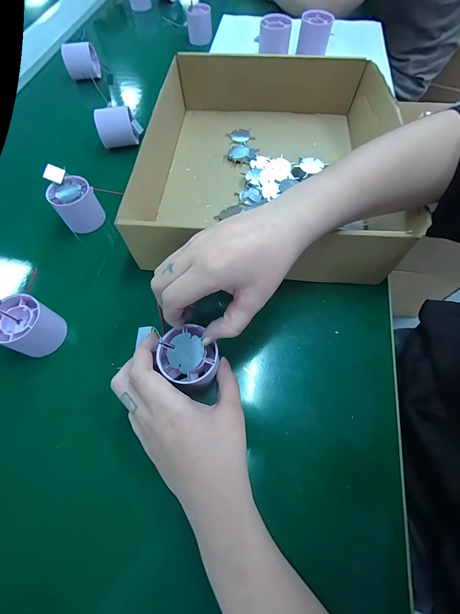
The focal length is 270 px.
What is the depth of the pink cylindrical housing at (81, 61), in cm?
54.2
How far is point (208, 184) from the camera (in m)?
0.324
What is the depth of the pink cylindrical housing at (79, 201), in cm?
37.2
